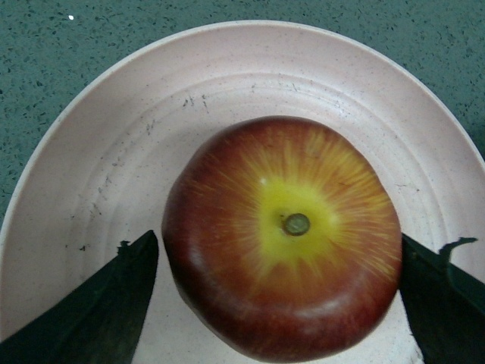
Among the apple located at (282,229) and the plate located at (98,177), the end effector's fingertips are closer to the apple.
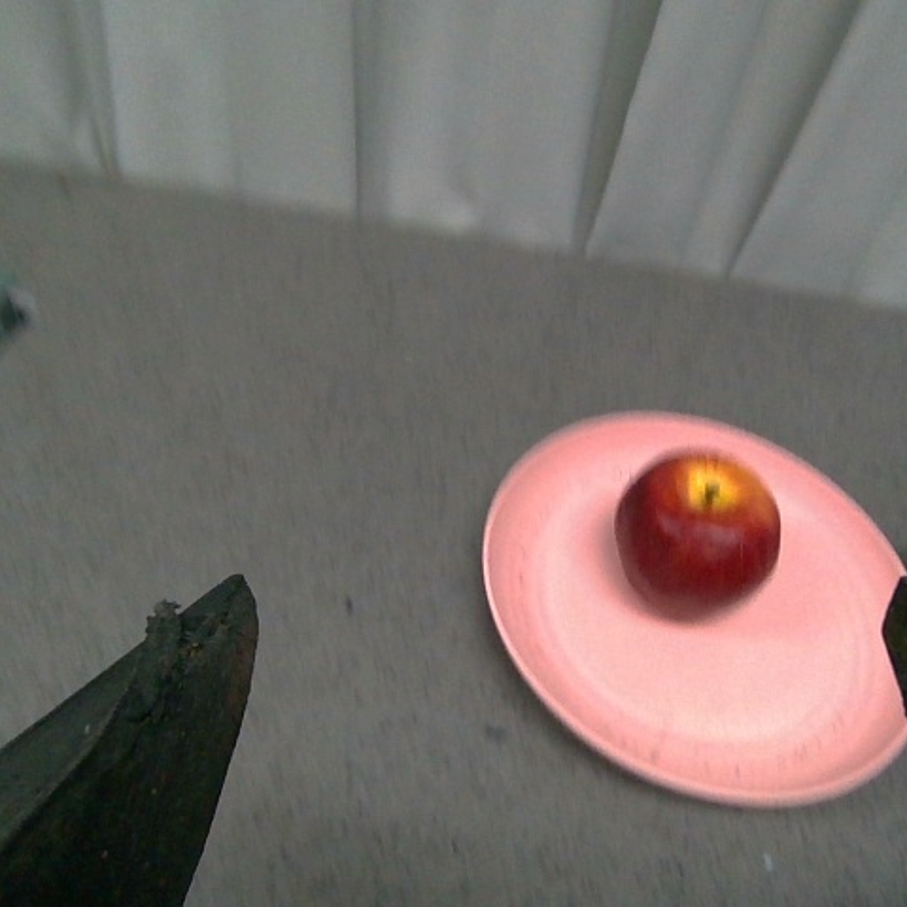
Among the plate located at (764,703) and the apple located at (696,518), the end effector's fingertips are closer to the apple.
